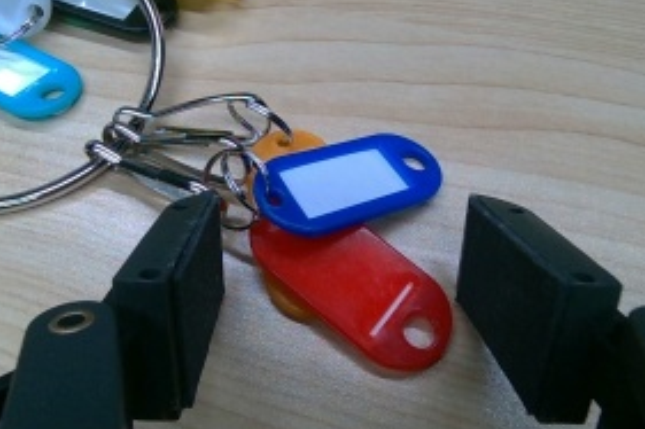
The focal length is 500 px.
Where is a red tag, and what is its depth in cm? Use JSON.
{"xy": [340, 274], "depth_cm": 10.6}
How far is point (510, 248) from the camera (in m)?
0.078
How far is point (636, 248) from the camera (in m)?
0.115
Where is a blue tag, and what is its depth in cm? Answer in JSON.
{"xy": [340, 184], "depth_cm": 11.4}
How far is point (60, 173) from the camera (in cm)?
12.5
